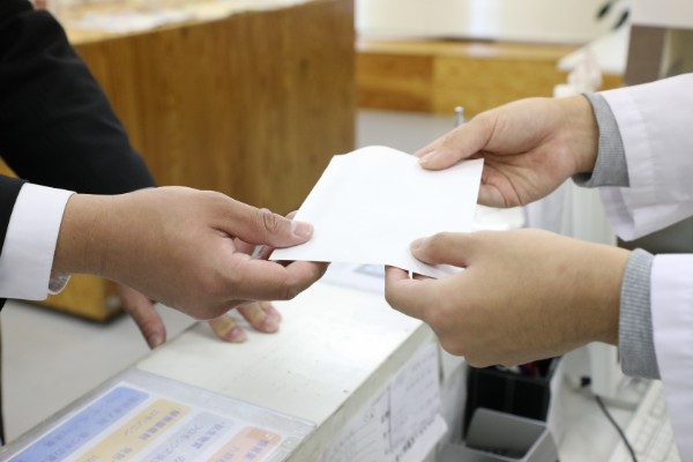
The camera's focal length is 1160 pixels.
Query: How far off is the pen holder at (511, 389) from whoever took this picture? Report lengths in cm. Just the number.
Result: 96.3
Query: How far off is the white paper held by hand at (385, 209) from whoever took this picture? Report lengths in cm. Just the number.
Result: 80.2
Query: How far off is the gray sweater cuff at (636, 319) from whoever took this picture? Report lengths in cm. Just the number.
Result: 69.4
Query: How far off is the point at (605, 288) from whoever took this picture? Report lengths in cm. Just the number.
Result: 69.9
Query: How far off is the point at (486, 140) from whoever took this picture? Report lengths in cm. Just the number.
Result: 91.2
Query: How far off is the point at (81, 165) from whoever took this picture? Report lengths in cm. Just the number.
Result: 100.0
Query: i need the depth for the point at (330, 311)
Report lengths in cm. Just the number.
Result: 90.6
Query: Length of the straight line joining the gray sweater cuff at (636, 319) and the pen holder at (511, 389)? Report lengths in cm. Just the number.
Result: 28.2
